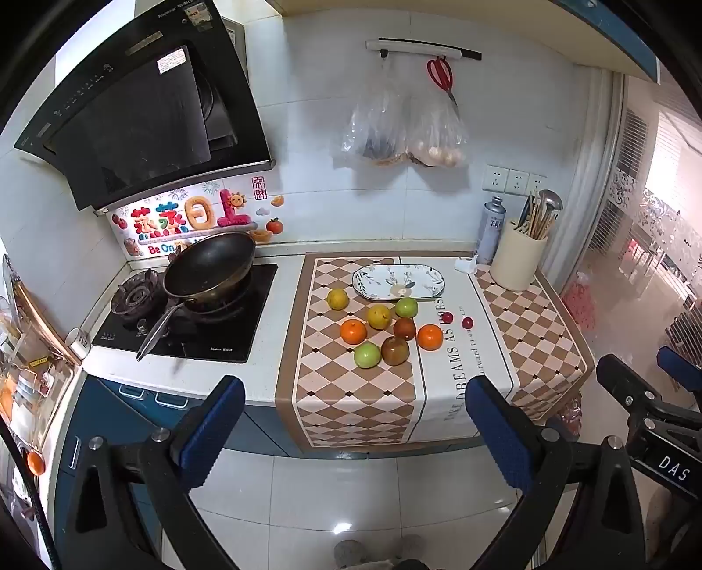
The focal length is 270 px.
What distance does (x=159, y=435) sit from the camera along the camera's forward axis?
6.3 cm

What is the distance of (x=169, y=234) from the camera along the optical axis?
0.874m

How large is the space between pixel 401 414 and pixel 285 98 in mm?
884

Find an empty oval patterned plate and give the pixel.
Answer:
(398, 282)

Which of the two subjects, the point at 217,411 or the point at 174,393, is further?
the point at 174,393

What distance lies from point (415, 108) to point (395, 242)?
1.548 ft

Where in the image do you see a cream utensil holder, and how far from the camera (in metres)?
(519, 255), 0.694 metres

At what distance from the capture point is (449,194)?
31.53 inches

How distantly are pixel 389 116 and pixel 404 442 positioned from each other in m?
0.901

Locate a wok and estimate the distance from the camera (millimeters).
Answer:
(211,269), 784 millimeters

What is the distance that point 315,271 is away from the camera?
87.2cm

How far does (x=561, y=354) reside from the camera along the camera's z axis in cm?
58.3

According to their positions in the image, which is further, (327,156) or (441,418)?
(327,156)

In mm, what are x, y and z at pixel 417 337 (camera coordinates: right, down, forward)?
(157, 95, 637)

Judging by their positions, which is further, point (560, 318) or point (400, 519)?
point (400, 519)

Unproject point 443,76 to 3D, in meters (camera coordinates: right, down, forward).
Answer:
(0.238, -0.585, 0.497)

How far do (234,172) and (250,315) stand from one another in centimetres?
41.7

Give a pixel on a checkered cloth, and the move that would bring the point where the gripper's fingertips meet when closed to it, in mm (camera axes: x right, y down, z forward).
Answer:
(347, 395), offset (-14, 174, 423)

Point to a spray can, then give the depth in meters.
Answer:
(490,230), 0.795 meters

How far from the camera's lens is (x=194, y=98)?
380mm

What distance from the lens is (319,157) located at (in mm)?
720

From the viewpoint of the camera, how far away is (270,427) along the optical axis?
2.316ft
